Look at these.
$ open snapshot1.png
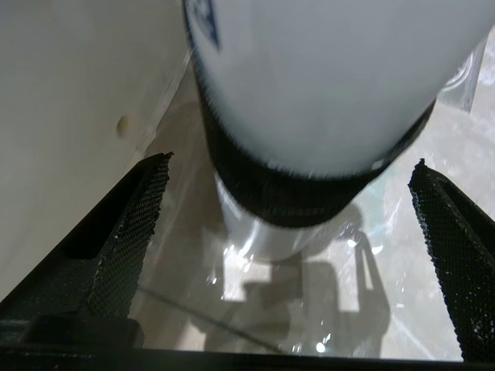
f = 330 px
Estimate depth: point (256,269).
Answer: 23.4 cm
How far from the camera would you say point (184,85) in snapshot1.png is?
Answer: 29.3 cm
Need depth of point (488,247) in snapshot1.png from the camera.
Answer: 8.3 cm
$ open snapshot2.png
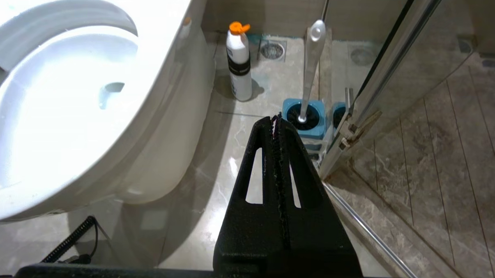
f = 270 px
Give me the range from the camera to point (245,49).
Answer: 69.4 cm
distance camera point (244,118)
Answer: 84.9 cm
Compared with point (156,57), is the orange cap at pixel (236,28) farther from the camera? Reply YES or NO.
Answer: YES
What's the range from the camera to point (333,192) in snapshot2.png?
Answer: 67.8 cm
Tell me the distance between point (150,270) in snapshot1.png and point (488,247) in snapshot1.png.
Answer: 20.2 cm
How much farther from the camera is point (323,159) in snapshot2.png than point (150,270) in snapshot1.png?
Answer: 40.7 cm
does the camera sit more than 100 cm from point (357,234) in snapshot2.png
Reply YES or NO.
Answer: NO
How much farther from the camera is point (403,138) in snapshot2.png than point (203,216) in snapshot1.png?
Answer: 51.5 cm
